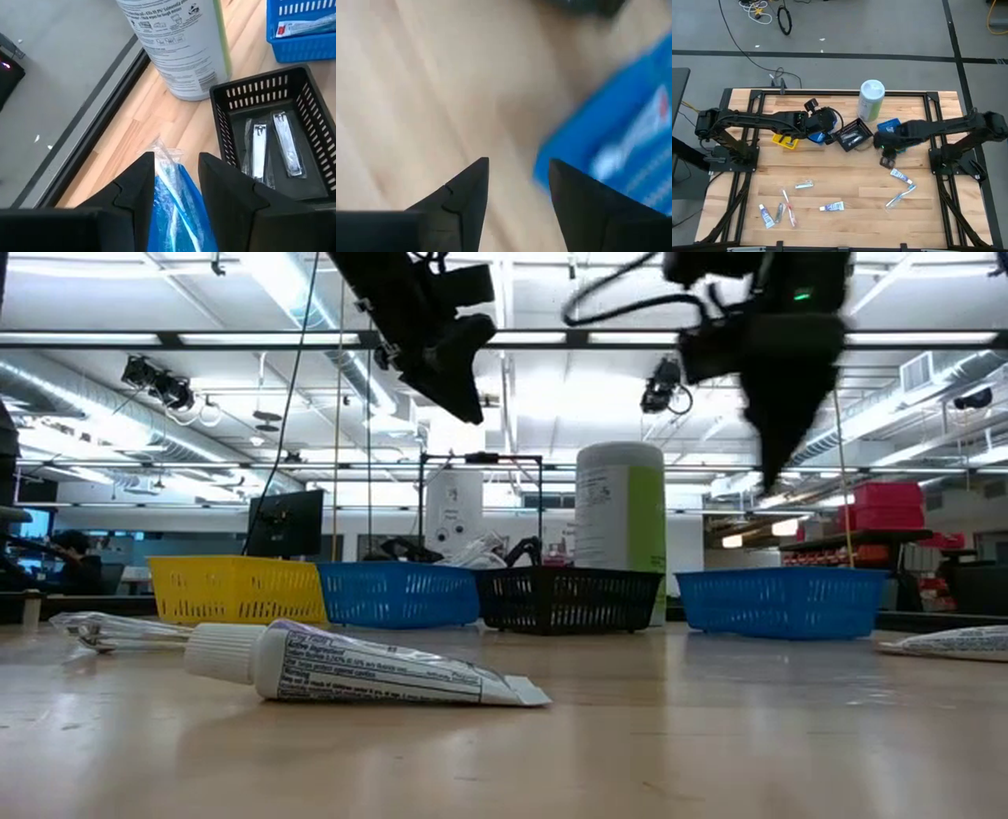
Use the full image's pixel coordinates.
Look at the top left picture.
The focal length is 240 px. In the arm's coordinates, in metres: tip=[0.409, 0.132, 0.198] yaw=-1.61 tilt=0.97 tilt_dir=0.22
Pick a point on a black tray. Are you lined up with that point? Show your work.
Black tray: pixel (314, 85)
Where the gripper would land if lowered straight down: (227, 229)
Gap right in the image ≈ 0.120 m
Gap up in the image ≈ 0.126 m
Image right, in the arm's axes = (cos(yaw), sin(yaw)) = (cos(-1.61), sin(-1.61)) = (-0.039, -0.999)
Image up, in the arm's axes = (-sin(yaw), cos(yaw)) = (0.999, -0.039)
Move = gap right × image right + gap up × image up = 0.120 × (-0.039, -0.999) + 0.126 × (0.999, -0.039) = (0.121, -0.125) m
New position = tip + move = (0.409, 0.132) + (0.121, -0.125) = (0.530, 0.007) m
Length of the move = √(0.121² + (-0.125)²) = 0.174 m
Lined up (within 0.02 m)? 0.174 ≥ 0.02, so no
